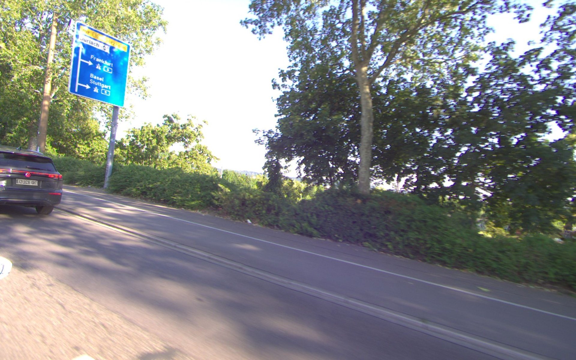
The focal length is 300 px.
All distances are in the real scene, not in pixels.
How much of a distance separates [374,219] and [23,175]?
27.3 ft

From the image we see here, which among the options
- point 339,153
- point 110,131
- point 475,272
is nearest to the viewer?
point 475,272

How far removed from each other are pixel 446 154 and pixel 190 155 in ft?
70.2

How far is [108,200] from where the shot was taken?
490 inches

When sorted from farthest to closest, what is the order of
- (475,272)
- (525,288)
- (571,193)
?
(571,193) > (475,272) > (525,288)

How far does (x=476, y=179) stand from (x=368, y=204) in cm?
369

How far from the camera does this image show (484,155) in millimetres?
8896

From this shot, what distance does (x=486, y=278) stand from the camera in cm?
692

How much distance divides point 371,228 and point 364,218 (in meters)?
0.37

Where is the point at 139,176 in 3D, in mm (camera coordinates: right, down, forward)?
(-7186, -530, 14254)

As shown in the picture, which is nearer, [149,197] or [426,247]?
[426,247]

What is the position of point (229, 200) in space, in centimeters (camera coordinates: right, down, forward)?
(-236, 47, 1180)

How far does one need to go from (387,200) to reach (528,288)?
12.6ft

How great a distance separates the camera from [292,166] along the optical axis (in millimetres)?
18957

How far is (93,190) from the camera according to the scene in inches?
637

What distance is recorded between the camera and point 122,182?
47.6 ft

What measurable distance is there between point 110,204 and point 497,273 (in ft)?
41.3

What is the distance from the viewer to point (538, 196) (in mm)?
8631

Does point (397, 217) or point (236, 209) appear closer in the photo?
point (397, 217)

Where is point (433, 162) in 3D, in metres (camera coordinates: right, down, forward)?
(4.69, -0.81, 9.63)

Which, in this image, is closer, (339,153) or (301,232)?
(301,232)

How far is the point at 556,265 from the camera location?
21.7 ft

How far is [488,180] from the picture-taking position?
10.5 meters
